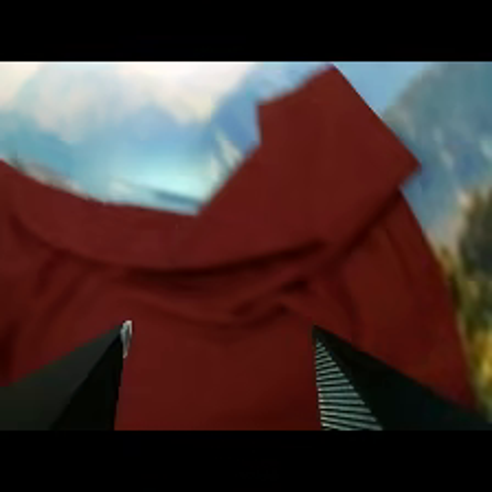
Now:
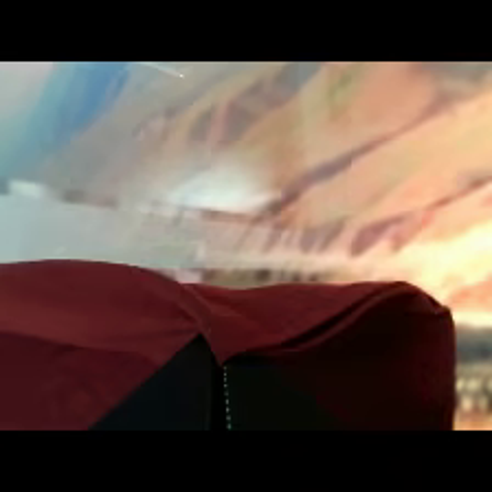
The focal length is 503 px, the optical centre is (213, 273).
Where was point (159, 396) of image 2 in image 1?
on the gripper
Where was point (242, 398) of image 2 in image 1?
on the gripper
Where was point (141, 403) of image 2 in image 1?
on the gripper
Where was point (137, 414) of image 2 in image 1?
on the gripper
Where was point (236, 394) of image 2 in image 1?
on the gripper
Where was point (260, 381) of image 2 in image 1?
on the gripper
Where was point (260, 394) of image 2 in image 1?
on the gripper
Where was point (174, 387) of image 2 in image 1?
on the gripper
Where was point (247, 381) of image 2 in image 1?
on the gripper
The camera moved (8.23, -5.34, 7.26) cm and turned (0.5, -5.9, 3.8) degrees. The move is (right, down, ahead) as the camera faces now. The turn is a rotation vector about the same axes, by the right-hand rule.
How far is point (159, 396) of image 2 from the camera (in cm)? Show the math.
Match in image 1: it moves with the camera, so can't triangulate
Depth ≈ 13.7 cm
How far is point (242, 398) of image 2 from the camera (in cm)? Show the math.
Match in image 1: it moves with the camera, so can't triangulate
Depth ≈ 13.9 cm
